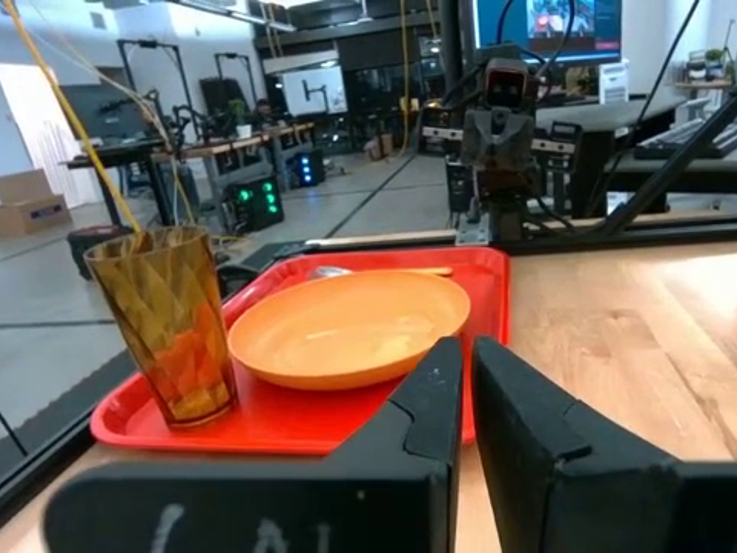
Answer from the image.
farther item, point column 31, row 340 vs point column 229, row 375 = point column 31, row 340
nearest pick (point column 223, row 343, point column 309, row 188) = point column 223, row 343
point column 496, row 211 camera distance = 74 cm
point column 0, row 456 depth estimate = 218 cm
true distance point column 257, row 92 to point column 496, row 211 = 568 cm
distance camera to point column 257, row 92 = 585 cm
